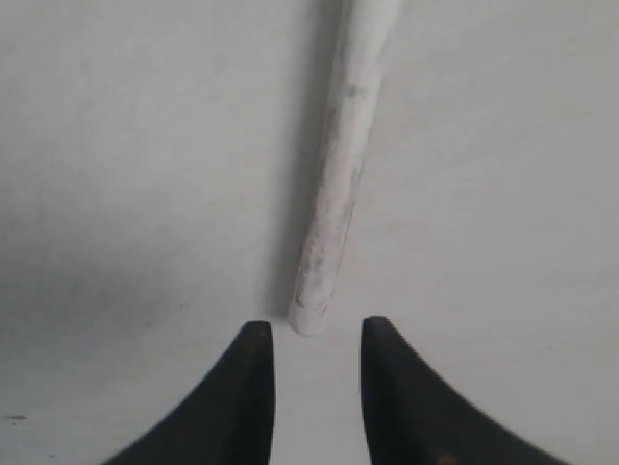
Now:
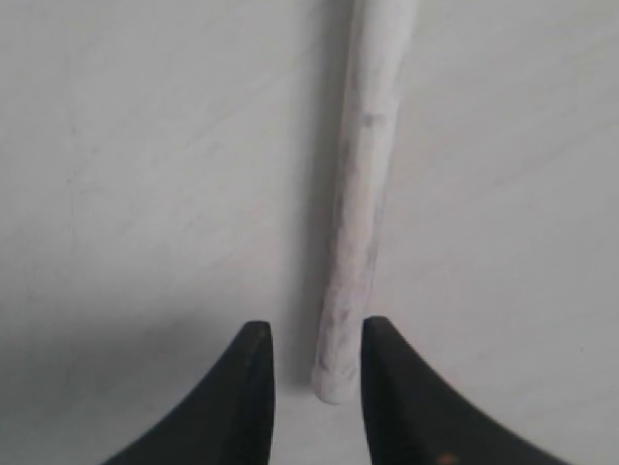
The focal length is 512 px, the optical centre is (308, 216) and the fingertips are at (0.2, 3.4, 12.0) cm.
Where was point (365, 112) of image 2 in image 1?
[349, 83]
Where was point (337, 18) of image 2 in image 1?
out of view
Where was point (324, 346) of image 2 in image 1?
[301, 286]
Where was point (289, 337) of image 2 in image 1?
[270, 271]
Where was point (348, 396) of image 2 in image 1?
[319, 329]
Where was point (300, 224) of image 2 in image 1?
[286, 177]
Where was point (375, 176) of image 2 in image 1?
[355, 143]
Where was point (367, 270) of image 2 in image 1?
[342, 225]
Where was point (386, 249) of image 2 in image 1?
[361, 208]
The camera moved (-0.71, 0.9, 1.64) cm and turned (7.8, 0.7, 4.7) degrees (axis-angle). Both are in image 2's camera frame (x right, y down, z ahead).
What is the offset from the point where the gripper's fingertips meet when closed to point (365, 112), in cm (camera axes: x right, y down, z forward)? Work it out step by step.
Same point in image 1: (349, 83)
Lens distortion: small
Corrected for the turn = (349, 83) rotated by (-7.8, -0.7, -4.7) degrees = (334, 153)
Shift in y = 153 - 112 = 41 px
Pixels from centre = 153 - 216 = -63 px
Depth = (focal length * move down - pixels from centre * move ahead) / shift = (512 * 0.9 - (-63) * 1.64) / 41 = (460.8 - (-103.32)) / 41 = 564.12 / 41 = 13.8 cm
Right of the camera = (x - centre x) * depth / focal length = (365 - 308) * 13.8 / 512 = 1.5 cm
Down from the camera = (y - centre y) * depth / focal length = (112 - 216) * 13.8 / 512 = -2.8 cm
From the fingertips = (right, down, depth) - fingertips = (1.5, -2.8, 13.8) - (0.2, 3.4, 12.0) = (1.3, -6.2, 1.8) cm
Between the fingers? no
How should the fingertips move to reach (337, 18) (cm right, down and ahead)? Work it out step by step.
Same point in image 1: out of view, so can't triangulate
Estimated depth ~ 13.1 cm
Right of the camera = (x - centre x) * depth / focal length = (337 - 308) * 13.1 / 512 = 0.7 cm
Down from the camera = (y - centre y) * depth / focal length = (18 - 216) * 13.1 / 512 = -5.1 cm
From the fingertips = (right, down, depth) - fingertips = (0.7, -5.1, 13.1) - (0.2, 3.4, 12.0) = (0.5, -8.5, 1.1) cm
Between the fingers? no
